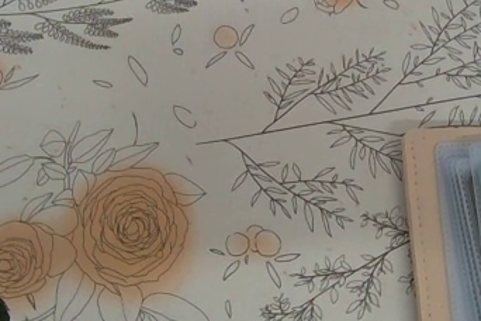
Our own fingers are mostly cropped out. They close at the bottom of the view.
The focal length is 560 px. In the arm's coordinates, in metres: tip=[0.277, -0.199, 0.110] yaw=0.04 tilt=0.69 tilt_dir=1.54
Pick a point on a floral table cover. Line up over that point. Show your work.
Floral table cover: pixel (144, 17)
Spot straight below the gripper: (261, 285)
Offset right in the image ≈ -0.044 m
Offset up in the image ≈ 0.099 m
Image right, in the arm's axes = (cos(yaw), sin(yaw)) = (cos(0.04), sin(0.04)) = (0.999, 0.040)
Image up, in the arm's axes = (-sin(yaw), cos(yaw)) = (-0.040, 0.999)
Move = offset right * image right + offset up * image up = -0.044 * (0.999, 0.040) + 0.099 * (-0.040, 0.999) = (-0.048, 0.097) m
New position = tip + move = (0.277, -0.199) + (-0.048, 0.097) = (0.229, -0.102) m
Length of the move = sqrt((-0.048)^2 + 0.097^2) = 0.108 m
Lined up before the move (within 0.02 m)? 0.108 >= 0.02, so no
